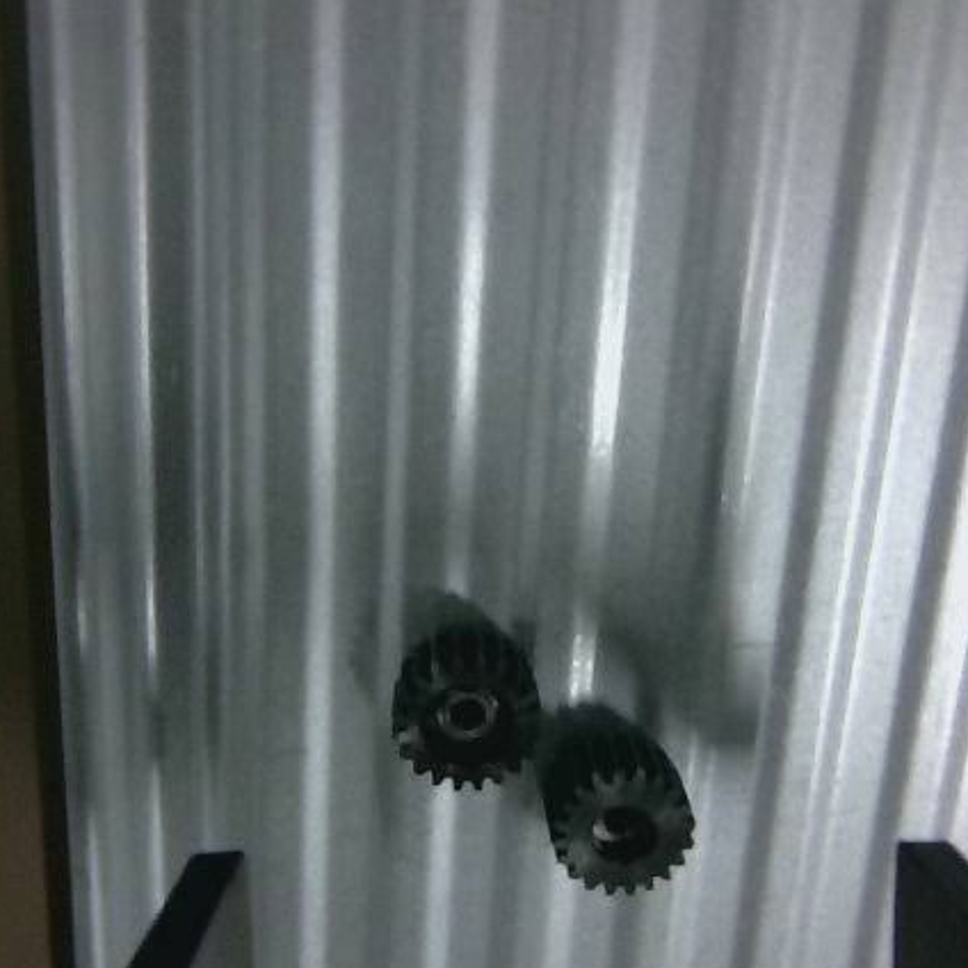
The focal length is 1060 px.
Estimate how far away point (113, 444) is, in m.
0.151
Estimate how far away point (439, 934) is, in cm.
17.3
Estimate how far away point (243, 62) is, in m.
0.139
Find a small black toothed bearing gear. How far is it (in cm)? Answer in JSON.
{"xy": [464, 711], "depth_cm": 15.4}
